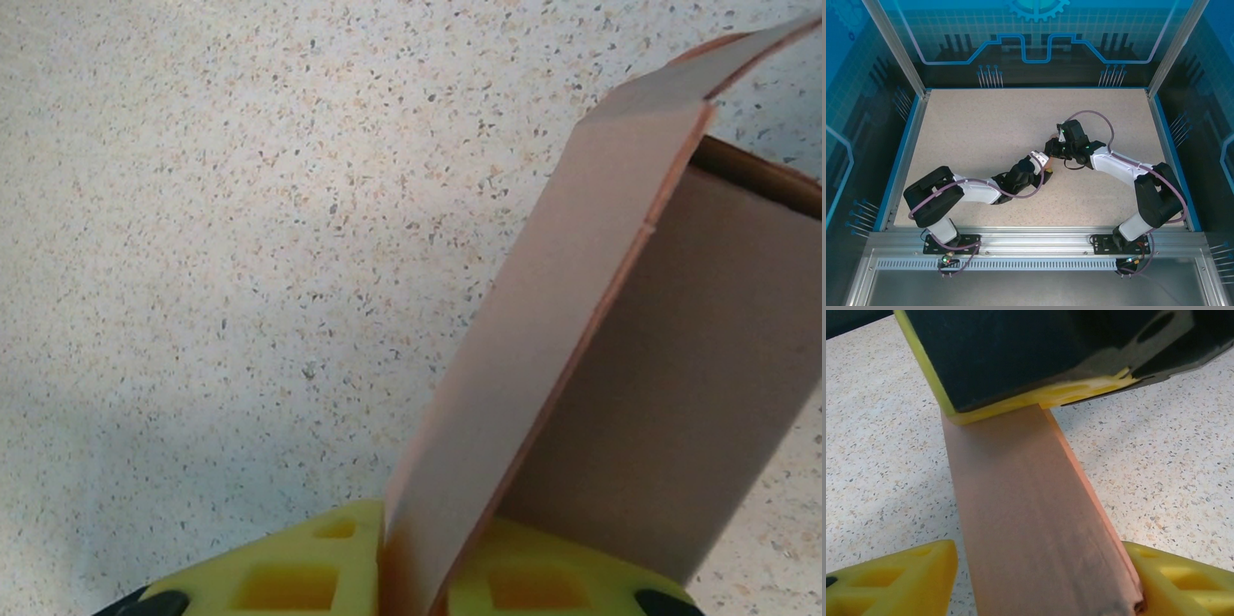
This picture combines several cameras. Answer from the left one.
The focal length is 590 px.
depth to the spot at pixel x=104, y=182 = 376 millimetres.
farther target (the spot at pixel x=402, y=157, the thin card panel near x=547, y=336) = The spot at pixel x=402, y=157.
the spot at pixel x=357, y=222 depth from viewpoint = 250 millimetres.
